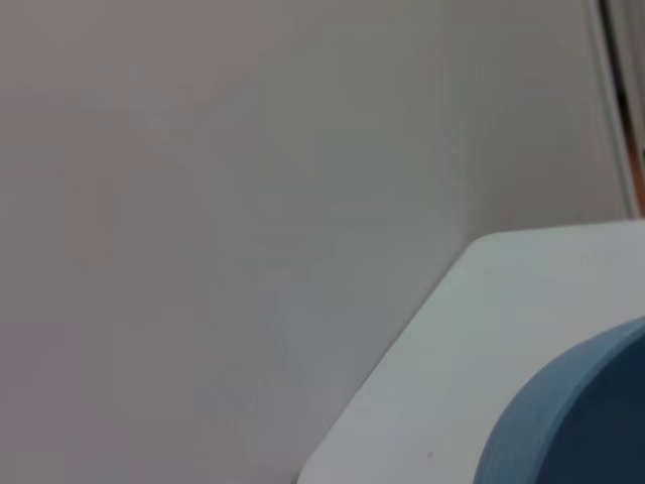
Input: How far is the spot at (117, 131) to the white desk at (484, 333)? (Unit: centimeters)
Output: 33.6 cm
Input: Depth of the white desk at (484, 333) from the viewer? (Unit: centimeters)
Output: 52.5 cm
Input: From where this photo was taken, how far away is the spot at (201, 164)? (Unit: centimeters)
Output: 41.5 cm
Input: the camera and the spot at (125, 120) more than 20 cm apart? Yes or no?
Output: Yes
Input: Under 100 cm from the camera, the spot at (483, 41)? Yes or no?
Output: Yes
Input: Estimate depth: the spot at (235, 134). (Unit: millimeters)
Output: 436 mm
